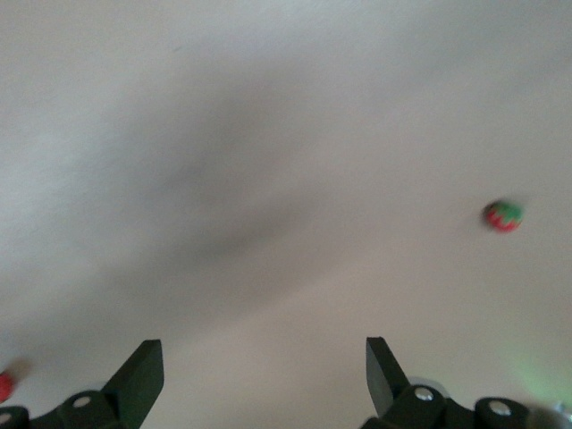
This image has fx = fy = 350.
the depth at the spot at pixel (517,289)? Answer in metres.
0.426 metres

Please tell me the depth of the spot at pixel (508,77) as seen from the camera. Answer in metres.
0.304 metres

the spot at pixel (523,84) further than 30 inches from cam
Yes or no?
No

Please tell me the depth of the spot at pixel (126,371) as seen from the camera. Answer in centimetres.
12.0 centimetres

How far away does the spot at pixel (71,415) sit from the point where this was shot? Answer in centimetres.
9.7 centimetres

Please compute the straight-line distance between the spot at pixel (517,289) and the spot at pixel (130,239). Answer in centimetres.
46.3 centimetres

